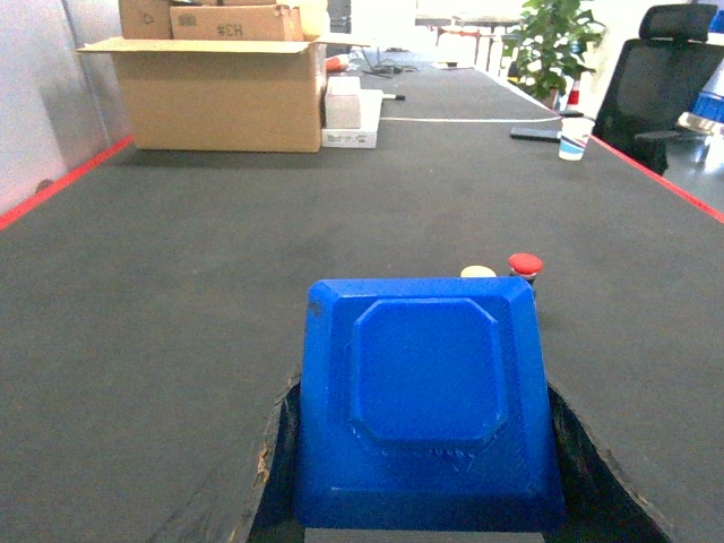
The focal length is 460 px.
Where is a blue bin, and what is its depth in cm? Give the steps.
Location: (425, 434)
Opposite edges: (301, 404), (548, 404)
Size in pixels = 548 − 301 = 247 px
Real size ≈ 4.0 cm
Depth = focal length × real size ÷ size in pixels = 460 × 4.0 ÷ 247 = 7.4 cm
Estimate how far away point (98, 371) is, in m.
0.501
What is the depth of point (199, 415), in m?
0.452
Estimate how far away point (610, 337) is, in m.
0.555
